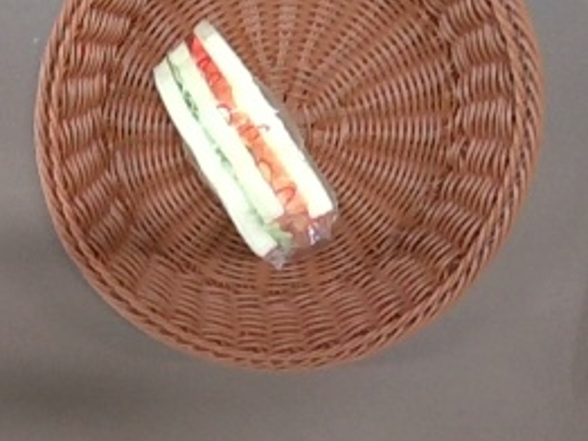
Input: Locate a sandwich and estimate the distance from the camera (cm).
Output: (242, 145), 48.7 cm
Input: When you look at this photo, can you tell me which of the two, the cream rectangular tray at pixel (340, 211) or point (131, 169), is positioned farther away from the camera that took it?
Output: Can't see any cream rectangular tray
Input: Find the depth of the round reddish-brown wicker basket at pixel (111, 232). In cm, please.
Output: 55.2
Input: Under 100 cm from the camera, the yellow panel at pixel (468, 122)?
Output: No yellow panel visible
